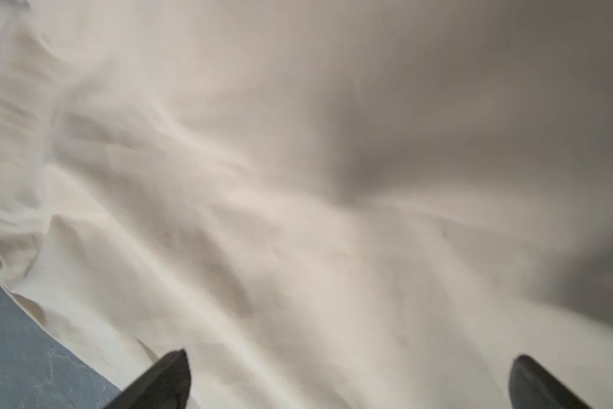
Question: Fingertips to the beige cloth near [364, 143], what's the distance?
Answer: 7.4 cm.

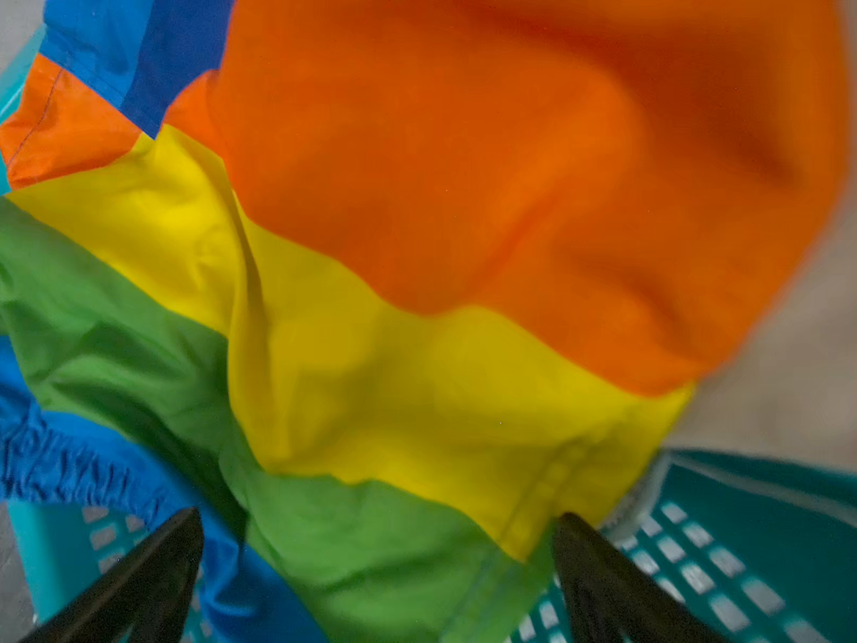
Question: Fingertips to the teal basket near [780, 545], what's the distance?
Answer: 12.9 cm.

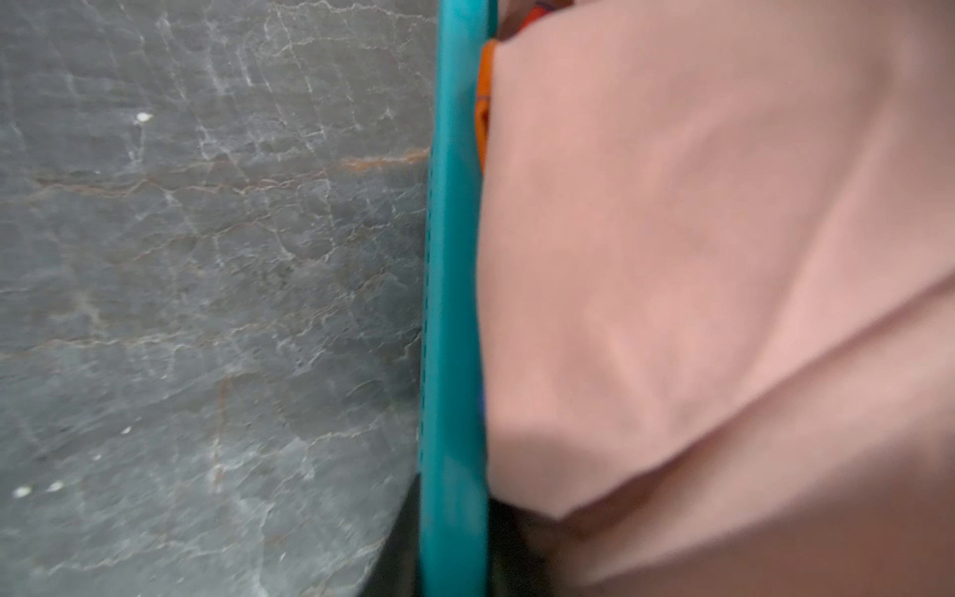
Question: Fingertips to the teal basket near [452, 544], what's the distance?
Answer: 3.3 cm.

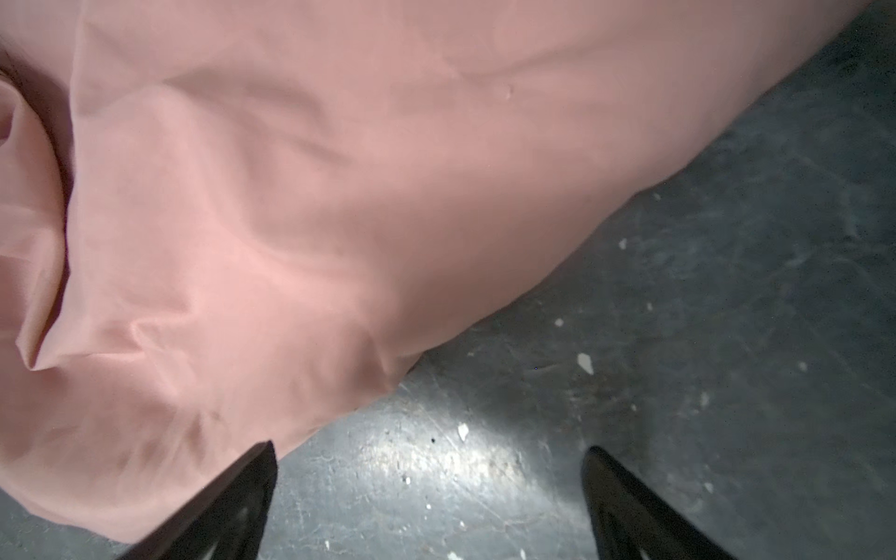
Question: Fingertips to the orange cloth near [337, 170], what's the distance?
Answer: 9.7 cm.

